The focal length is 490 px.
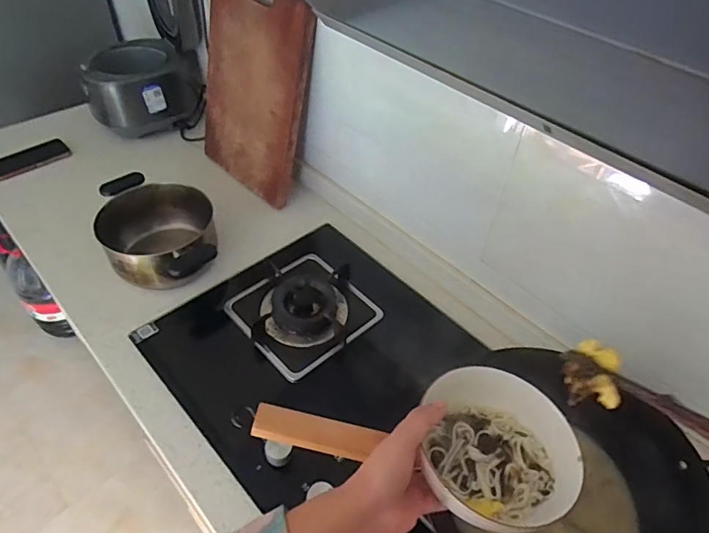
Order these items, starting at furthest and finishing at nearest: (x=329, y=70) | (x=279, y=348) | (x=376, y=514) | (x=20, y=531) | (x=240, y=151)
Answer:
1. (x=20, y=531)
2. (x=240, y=151)
3. (x=329, y=70)
4. (x=279, y=348)
5. (x=376, y=514)

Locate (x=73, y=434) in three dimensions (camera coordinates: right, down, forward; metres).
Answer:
(-0.943, 0.565, 1.629)

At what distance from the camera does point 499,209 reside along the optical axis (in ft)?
2.465

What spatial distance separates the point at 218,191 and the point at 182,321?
30.0 centimetres

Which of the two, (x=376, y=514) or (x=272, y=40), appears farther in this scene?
(x=272, y=40)

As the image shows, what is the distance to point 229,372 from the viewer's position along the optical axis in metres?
0.973

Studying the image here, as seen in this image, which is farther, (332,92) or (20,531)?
(20,531)

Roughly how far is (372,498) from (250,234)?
0.726 meters

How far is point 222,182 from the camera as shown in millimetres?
1075

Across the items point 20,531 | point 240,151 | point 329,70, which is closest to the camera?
point 329,70

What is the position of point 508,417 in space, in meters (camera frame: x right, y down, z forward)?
(0.155, 0.152, 0.487)

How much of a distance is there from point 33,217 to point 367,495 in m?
1.056

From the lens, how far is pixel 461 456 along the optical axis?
0.447m

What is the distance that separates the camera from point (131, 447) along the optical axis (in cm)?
161.0

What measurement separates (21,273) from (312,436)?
1554 mm

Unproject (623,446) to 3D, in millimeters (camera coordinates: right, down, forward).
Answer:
(342, 229, 611)

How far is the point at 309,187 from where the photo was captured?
1057 millimetres

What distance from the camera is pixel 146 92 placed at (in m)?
1.134

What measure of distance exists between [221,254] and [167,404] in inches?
12.60

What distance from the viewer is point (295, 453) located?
2.267 feet

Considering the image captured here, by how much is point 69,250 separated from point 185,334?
36.4cm

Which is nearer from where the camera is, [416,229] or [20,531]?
[416,229]

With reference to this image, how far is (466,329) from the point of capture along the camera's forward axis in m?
0.882
